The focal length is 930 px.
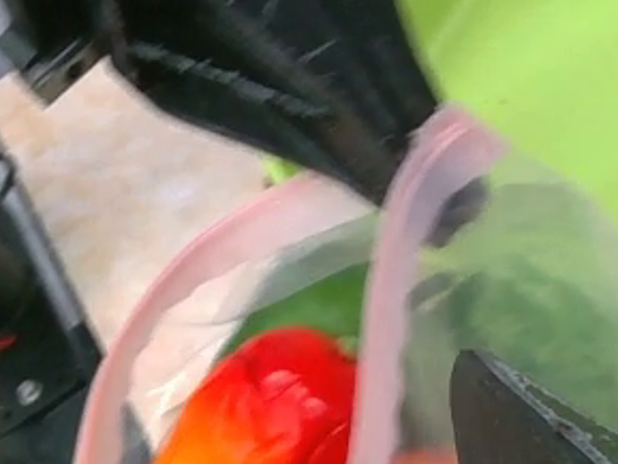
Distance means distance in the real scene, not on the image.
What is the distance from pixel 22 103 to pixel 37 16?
608 mm

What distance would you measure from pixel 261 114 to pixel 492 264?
5.9cm

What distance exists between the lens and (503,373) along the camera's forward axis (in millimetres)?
136

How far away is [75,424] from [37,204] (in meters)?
0.201

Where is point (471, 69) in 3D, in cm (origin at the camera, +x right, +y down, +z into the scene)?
(10.5, -10.6, 61.6)

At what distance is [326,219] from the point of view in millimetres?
214

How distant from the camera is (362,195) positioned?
20.4 centimetres

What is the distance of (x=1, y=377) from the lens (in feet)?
1.931

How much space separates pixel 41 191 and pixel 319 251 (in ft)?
1.709

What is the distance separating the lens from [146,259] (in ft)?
2.036

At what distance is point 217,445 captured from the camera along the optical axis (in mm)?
214

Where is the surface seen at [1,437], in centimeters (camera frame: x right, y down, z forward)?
(-19.4, 12.9, 56.6)

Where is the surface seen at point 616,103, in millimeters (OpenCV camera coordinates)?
(182, -76, 564)

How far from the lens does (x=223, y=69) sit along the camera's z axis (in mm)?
194

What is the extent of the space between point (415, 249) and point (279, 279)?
0.168ft

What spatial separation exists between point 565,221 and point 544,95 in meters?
0.395

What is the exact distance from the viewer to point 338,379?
21.5cm

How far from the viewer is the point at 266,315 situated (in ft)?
0.759
